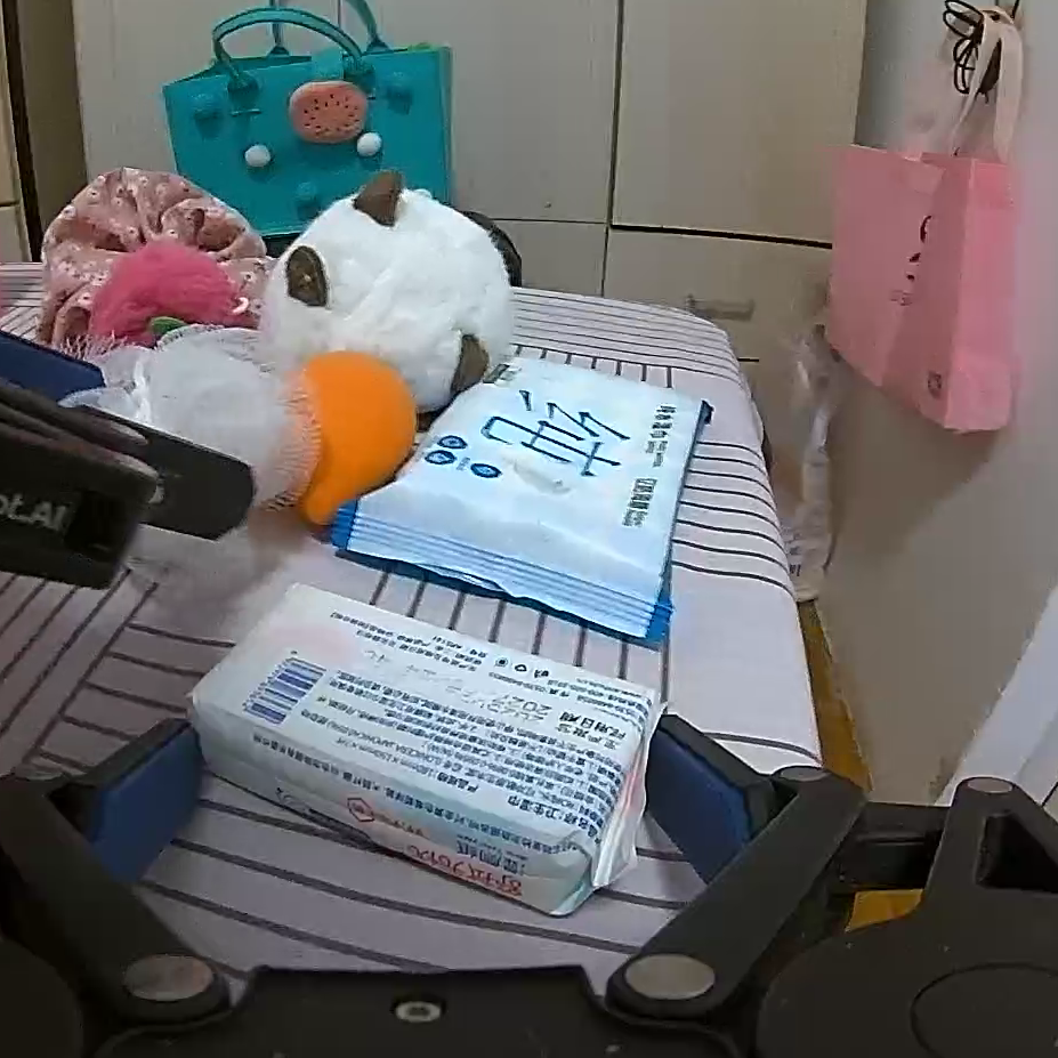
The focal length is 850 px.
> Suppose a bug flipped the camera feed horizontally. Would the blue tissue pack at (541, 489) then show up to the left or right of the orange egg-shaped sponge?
left
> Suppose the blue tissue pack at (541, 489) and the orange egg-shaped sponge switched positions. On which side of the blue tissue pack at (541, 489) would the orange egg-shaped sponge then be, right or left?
right
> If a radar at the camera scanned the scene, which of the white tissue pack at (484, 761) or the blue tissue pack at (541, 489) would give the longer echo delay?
the blue tissue pack
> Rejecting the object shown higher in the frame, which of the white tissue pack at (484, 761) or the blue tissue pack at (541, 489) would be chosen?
the white tissue pack
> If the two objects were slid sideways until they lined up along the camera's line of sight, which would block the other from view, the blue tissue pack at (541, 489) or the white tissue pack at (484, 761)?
the white tissue pack
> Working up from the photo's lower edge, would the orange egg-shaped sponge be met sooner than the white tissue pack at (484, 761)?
no
